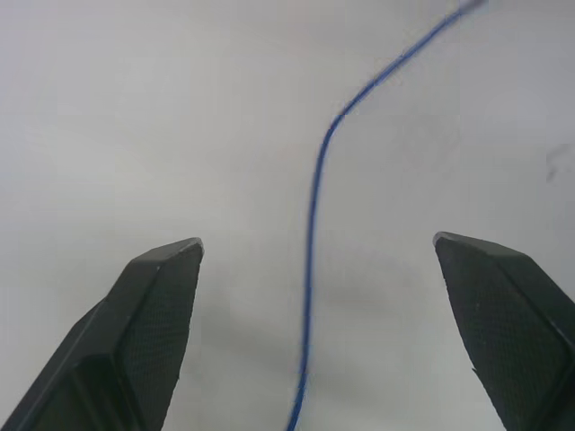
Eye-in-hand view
How far is pixel (x=181, y=279) from me, looking through this camera?
=> I'd say 8.4 centimeters.
In this image, is pixel (x=480, y=248) over 20 centimeters away from the camera?
=> no
Find the real distance, not the image one, between pixel (x=381, y=251) and pixel (x=469, y=324).
=> Around 5.1 centimeters.
Tell me how far into the scene pixel (x=498, y=360) sits, measured from the camera.
=> It's about 7.1 centimeters away.
Which is closer: pixel (x=469, y=324), pixel (x=455, y=131)?
=> Pixel (x=469, y=324) is closer to the camera.
Quick check: how far is pixel (x=145, y=286) from pixel (x=181, y=279)?
=> The distance is about 1.7 centimeters.
Depth to pixel (x=145, y=286), please.
=> Around 6.7 centimeters.
What's the distance from my viewpoint to pixel (x=381, y=251)?
=> Approximately 13.2 centimeters.
